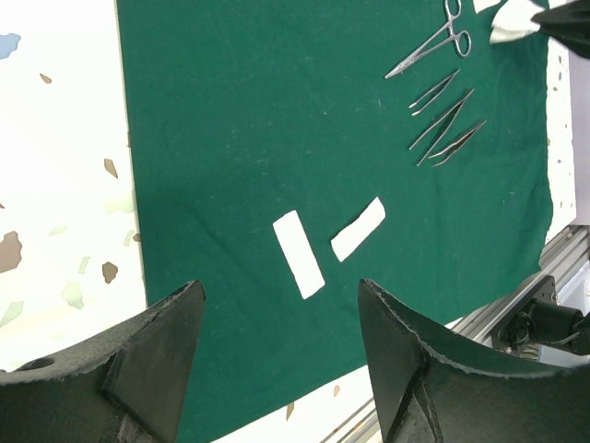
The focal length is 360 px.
If the photo were rotated 360 degrees, which side would the scissors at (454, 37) end up on, right or left?
right
Seen from the camera, is the motion left or right when the hand shifts sideways from where the strip is to where the scissors is?
right
